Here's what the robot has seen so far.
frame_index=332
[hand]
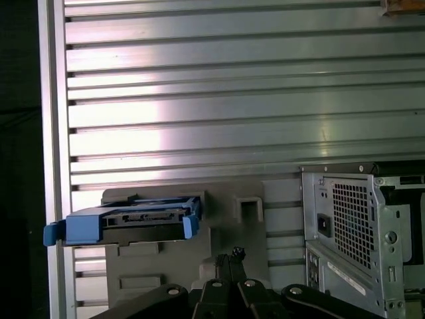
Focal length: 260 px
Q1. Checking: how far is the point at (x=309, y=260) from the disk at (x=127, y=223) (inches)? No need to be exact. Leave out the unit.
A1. 10

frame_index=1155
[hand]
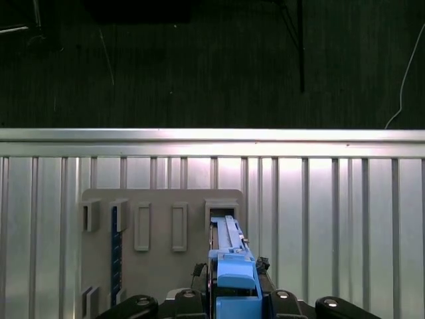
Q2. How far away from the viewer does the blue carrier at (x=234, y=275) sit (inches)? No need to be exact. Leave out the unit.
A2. 5

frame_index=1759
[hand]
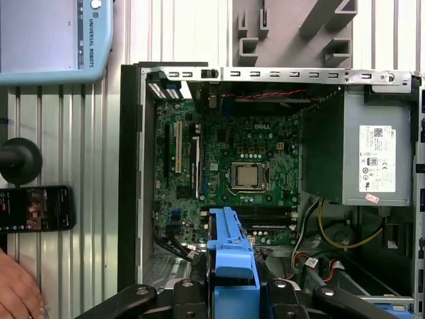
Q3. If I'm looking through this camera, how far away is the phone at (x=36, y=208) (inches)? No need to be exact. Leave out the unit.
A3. 18

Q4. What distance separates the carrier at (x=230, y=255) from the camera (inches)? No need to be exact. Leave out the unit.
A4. 5

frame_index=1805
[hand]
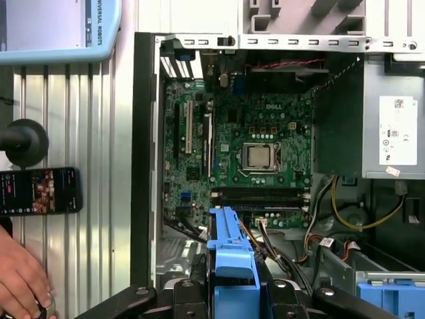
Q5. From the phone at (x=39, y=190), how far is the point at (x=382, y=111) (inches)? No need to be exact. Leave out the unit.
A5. 21

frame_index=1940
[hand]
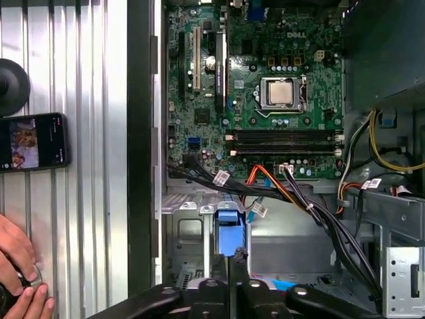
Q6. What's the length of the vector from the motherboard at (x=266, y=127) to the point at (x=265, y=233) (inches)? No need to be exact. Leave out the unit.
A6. 6

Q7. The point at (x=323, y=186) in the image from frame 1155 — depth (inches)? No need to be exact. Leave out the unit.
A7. 13

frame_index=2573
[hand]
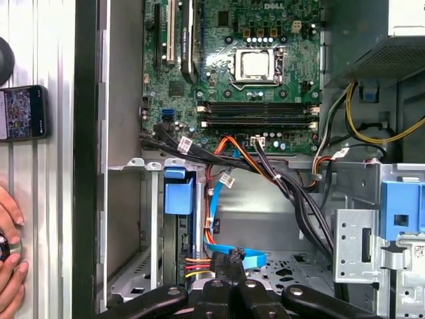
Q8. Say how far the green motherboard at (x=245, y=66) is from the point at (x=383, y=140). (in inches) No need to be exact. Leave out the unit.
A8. 8

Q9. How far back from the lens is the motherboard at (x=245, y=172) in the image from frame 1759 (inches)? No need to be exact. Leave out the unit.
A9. 17

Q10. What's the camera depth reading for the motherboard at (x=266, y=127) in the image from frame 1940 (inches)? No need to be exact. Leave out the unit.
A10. 14

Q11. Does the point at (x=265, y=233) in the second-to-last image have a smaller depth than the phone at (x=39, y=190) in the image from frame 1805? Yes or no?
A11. yes

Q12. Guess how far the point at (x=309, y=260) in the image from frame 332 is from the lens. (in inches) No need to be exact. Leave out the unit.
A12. 13

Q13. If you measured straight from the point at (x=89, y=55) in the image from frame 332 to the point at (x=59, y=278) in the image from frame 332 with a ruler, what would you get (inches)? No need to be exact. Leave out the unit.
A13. 12

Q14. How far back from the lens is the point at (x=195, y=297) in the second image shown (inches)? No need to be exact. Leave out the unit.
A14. 4

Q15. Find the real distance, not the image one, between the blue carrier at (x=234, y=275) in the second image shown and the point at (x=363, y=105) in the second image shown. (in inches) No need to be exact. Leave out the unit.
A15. 49

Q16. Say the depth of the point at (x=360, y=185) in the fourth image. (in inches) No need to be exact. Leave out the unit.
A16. 17

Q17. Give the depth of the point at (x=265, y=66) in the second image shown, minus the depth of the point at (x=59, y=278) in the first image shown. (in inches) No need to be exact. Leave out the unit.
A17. 31

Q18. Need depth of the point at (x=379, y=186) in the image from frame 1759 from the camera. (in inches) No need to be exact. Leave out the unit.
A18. 12

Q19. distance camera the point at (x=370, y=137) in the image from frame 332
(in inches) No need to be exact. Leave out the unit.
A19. 14

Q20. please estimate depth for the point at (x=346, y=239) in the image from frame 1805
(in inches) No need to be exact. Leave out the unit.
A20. 16

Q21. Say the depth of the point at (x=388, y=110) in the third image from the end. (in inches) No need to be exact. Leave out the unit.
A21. 12

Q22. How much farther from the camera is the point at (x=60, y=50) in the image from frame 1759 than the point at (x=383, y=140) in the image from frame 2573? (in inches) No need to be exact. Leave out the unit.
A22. 5

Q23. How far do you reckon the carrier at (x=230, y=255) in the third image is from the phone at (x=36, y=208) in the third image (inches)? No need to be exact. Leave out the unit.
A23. 18

